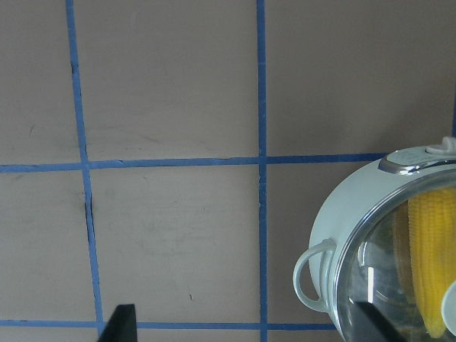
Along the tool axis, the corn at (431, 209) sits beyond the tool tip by 8.3 inches.
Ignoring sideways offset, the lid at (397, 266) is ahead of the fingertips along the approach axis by 10.6 inches.
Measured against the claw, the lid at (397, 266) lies right.
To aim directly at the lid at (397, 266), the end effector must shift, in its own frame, down.
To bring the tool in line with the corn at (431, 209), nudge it right.
